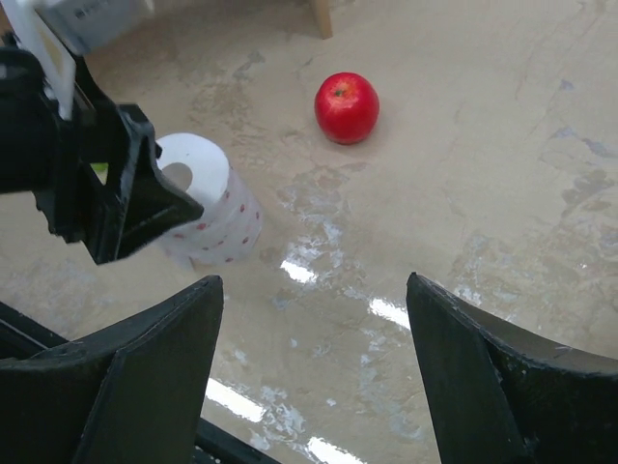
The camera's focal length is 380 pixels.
**Question:** After rotating the frame by 180°, which direction from the red apple at pixel (346,99), left or right, would you look to find the bare white roll at pixel (224,236)?
**Answer:** right

**Question:** Cropping away the upper part of the picture bit by bit, which of the bare white roll at pixel (224,236) or the red apple at pixel (346,99) is the last to remain?
**Answer:** the bare white roll

**Question:** To pass between the bare white roll at pixel (224,236) and the red apple at pixel (346,99) without going around either, which side of the red apple at pixel (346,99) should the fingers skim past, right or left?
**Answer:** left

